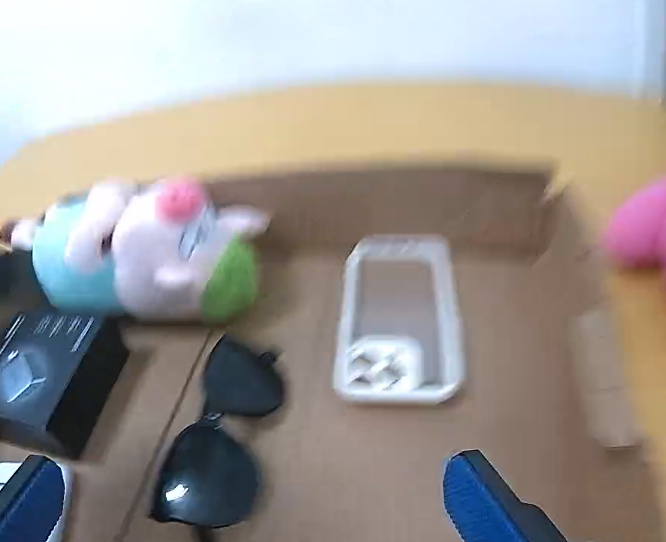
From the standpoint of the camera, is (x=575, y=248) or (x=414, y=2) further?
(x=414, y=2)

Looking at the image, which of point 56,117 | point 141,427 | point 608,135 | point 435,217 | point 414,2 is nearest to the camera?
point 141,427

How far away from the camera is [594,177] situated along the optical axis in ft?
1.60

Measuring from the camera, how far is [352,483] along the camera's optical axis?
249 mm

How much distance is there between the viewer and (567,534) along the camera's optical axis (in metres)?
0.20

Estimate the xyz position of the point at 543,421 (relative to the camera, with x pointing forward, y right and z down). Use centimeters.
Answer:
(26.4, 13.7, 8.9)

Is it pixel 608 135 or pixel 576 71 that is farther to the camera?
pixel 576 71

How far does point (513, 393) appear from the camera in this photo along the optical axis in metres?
0.28

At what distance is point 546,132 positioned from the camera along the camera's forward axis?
0.58m

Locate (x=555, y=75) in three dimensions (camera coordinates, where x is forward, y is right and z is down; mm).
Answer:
(730, 418, -360)

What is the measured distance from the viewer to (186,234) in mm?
303

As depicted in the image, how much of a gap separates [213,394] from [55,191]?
556 mm

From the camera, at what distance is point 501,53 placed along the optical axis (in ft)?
2.38

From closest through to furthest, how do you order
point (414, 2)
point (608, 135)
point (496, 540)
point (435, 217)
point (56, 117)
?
point (496, 540) → point (435, 217) → point (608, 135) → point (414, 2) → point (56, 117)

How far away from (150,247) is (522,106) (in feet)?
1.99

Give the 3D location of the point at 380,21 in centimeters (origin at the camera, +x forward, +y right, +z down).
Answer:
(72.1, 9.8, -42.9)

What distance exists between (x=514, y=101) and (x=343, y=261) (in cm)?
48.0

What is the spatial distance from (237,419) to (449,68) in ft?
2.34

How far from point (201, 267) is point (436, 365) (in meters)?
0.17

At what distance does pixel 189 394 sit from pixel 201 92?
2.306 ft

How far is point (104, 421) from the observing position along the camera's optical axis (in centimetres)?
29.6

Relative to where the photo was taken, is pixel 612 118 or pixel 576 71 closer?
pixel 612 118

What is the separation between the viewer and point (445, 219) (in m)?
0.37
